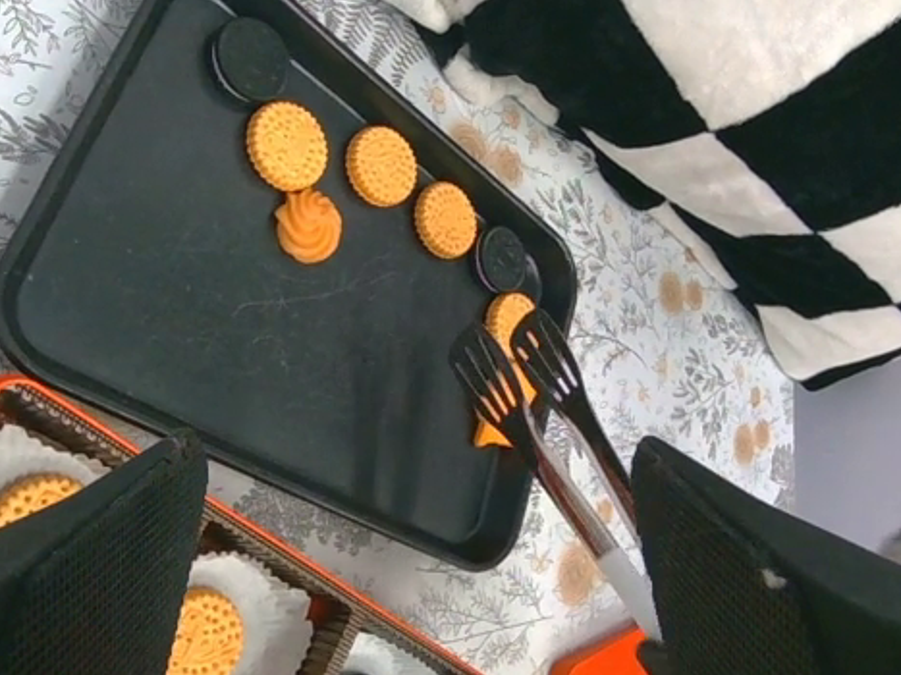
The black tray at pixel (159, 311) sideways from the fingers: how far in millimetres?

Left: 132 mm.

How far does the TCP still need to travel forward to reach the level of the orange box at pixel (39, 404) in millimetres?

108 mm.

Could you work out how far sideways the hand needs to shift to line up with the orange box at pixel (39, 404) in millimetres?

Left: 153 mm.

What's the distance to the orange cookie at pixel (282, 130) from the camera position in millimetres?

448 mm.

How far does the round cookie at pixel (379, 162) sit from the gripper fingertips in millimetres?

366 mm.

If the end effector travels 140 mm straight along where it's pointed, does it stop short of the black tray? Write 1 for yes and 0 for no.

1

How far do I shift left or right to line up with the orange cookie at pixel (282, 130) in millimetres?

Left: 79 mm.

